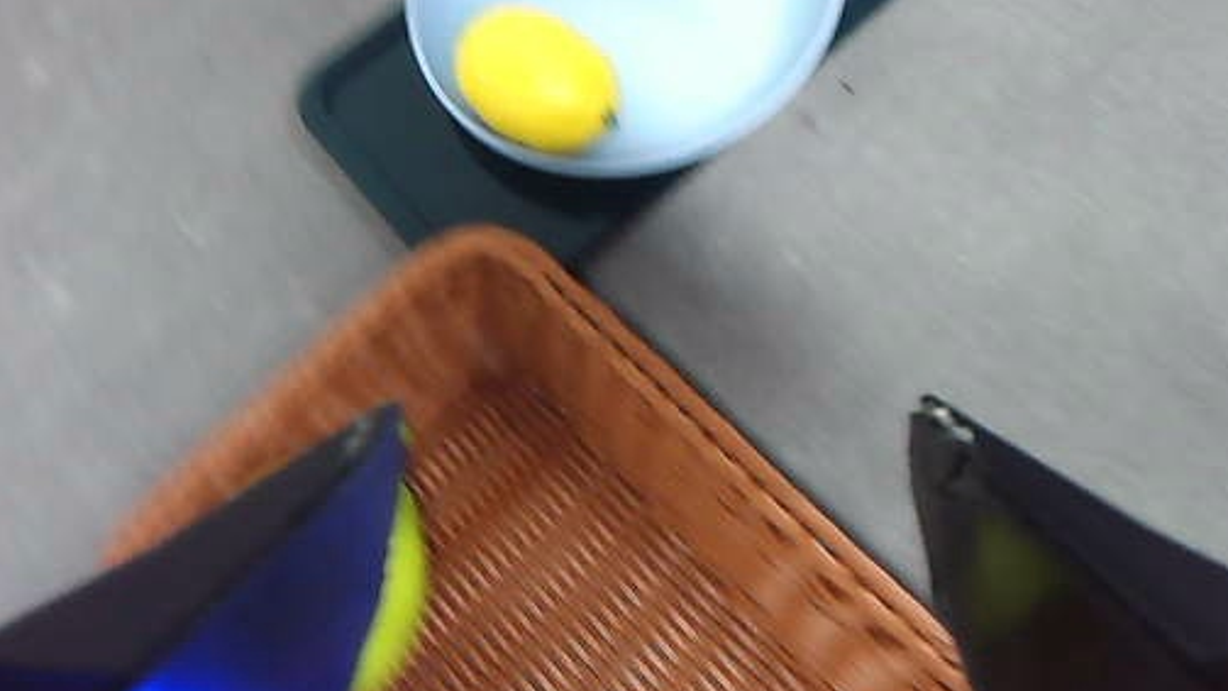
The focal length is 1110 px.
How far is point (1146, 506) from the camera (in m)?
0.408
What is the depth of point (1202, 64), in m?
0.481
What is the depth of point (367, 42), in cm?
54.1
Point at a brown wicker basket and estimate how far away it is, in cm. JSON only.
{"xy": [653, 626], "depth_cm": 40.4}
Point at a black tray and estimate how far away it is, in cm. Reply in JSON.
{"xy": [372, 108], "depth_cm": 52.8}
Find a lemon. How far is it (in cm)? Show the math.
Location: (533, 76)
Edges: (459, 41), (614, 118)
Size in the image = sqrt((614 - 459)^2 + (118 - 41)^2) = 173 px
True size: about 7.5 cm
Depth = focal length * true size / size in the image = 1110 * 7.5 / 173 = 48.1 cm
